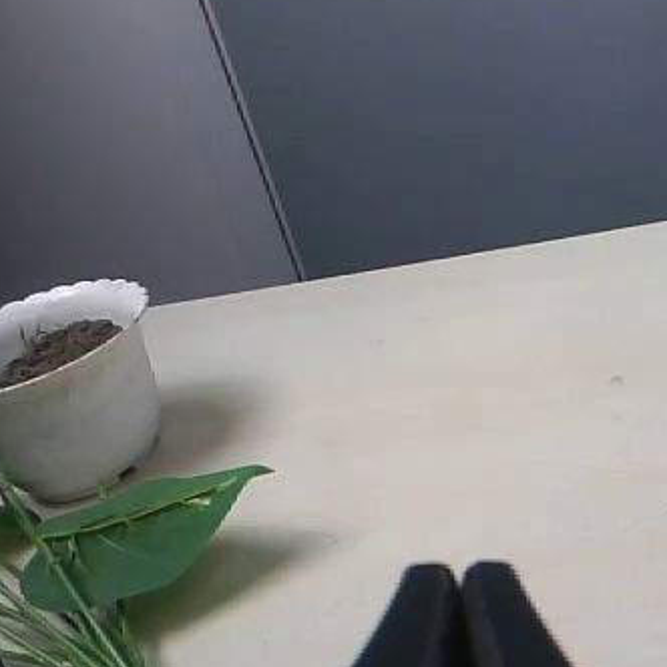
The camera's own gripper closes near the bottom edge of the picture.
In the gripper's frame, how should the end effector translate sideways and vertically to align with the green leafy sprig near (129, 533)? 0.146 m left, 0.154 m down
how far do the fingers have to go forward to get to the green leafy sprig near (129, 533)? 0.296 m
